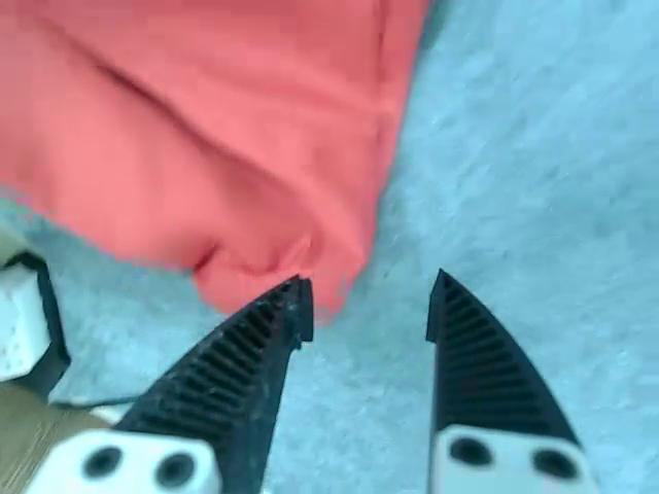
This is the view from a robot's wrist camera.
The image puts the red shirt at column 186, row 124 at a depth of twenty centimetres.
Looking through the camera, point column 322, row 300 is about twenty-three centimetres away.
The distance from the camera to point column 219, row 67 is eighteen centimetres.
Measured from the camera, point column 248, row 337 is eleven centimetres away.
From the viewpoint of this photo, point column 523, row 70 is eighteen centimetres away.
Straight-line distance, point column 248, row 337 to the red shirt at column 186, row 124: twelve centimetres.
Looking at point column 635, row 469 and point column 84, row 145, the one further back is point column 635, row 469.
